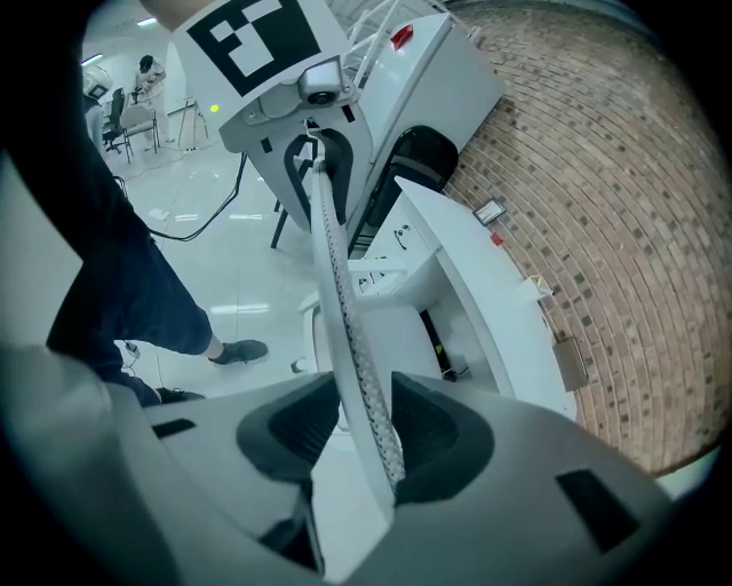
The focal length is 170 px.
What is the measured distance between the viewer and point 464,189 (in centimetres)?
89.2

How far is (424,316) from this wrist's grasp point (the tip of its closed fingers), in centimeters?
119.6

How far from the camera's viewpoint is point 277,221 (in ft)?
3.87

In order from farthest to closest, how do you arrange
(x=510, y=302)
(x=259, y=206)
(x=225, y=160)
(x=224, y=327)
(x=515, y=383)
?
(x=225, y=160), (x=259, y=206), (x=224, y=327), (x=510, y=302), (x=515, y=383)

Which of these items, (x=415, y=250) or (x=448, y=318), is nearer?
(x=415, y=250)

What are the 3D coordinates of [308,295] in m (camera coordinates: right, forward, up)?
(-0.330, 0.982, -0.033)

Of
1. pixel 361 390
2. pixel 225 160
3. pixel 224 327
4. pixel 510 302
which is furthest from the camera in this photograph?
pixel 225 160

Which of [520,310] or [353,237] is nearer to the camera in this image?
[520,310]

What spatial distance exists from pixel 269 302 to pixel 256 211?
0.81m

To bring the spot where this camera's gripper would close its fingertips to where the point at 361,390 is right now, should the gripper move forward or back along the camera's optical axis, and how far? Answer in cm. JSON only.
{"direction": "back", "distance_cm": 2.9}

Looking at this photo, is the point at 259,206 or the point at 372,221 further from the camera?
the point at 259,206

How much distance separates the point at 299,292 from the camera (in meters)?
0.96

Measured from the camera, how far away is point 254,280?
2.899ft

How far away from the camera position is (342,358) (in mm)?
87

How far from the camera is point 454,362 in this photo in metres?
0.97

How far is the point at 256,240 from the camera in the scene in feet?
3.34

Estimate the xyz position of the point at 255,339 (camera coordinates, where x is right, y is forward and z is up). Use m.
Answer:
(-0.530, 0.742, -0.239)

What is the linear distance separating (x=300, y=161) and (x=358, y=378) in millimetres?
894

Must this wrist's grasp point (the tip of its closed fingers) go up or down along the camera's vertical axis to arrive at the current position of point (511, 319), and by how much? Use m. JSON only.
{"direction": "down", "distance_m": 0.033}

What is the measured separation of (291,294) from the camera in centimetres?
93.7

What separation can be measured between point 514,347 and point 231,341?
1.08m

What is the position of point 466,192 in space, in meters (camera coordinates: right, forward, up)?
(0.627, 0.890, 0.602)

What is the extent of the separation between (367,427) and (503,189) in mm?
1138

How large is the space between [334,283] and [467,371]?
1.06 m

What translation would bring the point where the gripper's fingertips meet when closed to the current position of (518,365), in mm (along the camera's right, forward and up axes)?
(386, 213, -133)

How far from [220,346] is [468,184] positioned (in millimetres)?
1524

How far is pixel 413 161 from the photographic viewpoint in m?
0.77
